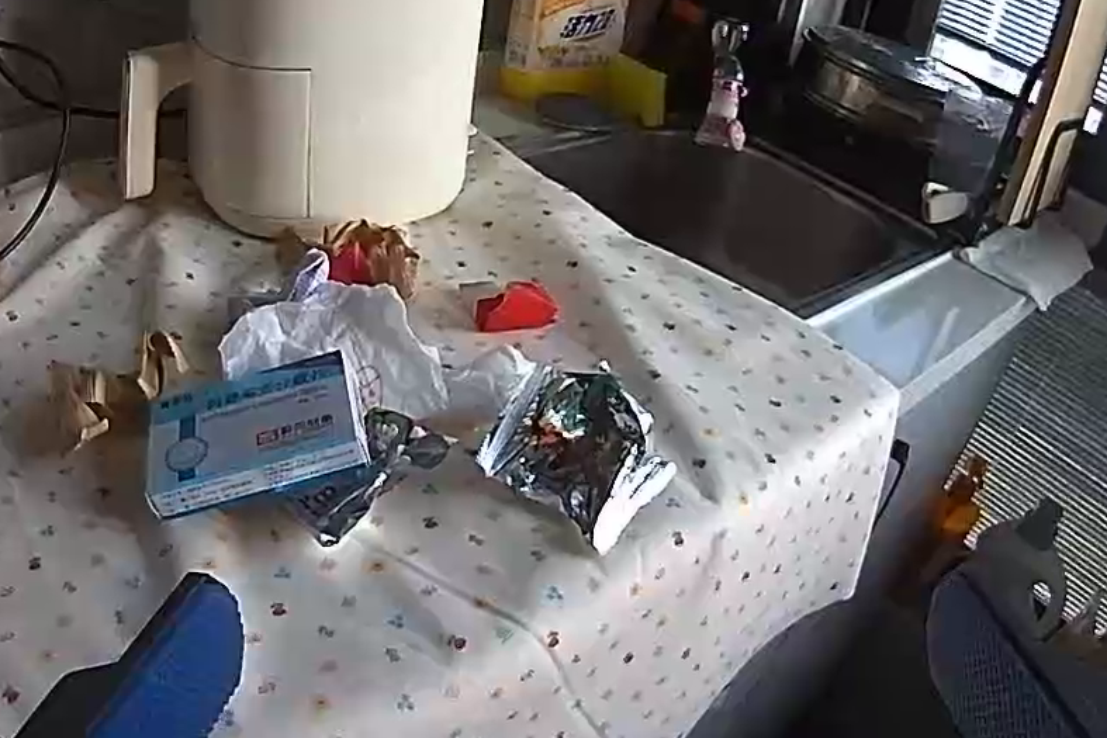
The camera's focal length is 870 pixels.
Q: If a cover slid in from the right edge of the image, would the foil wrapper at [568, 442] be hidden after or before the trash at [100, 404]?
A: Before.
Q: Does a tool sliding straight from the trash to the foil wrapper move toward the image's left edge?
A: No.
